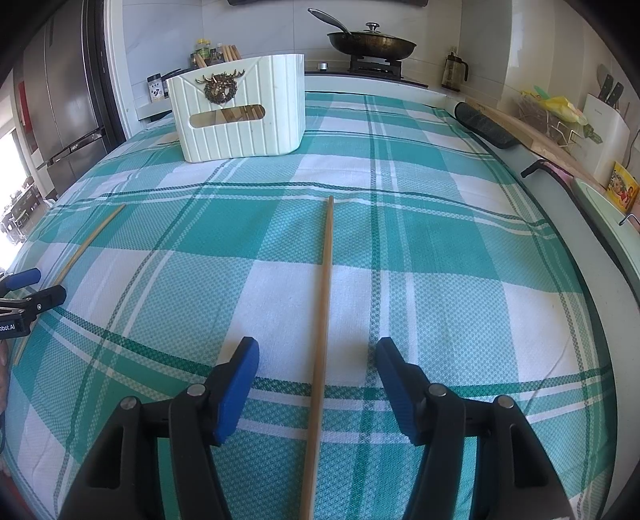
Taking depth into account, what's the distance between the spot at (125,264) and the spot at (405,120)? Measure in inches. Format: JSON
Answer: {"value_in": 20}
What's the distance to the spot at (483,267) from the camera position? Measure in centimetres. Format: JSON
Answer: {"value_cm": 15}
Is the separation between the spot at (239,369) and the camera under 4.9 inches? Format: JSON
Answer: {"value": true}
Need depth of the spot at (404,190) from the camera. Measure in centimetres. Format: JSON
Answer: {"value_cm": 21}
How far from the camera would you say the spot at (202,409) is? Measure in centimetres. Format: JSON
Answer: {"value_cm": 6}
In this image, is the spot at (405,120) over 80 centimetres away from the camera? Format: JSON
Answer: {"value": false}
